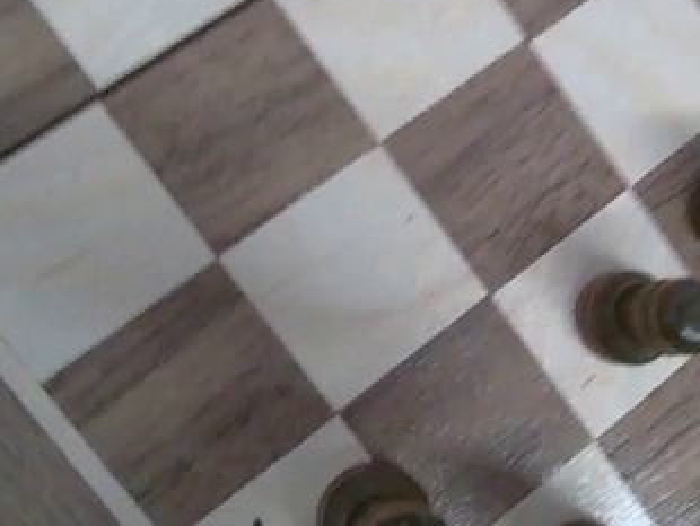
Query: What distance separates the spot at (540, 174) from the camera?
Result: ~0.143 meters.
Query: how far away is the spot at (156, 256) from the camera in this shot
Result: ~0.134 meters.
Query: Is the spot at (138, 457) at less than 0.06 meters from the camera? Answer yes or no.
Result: No.
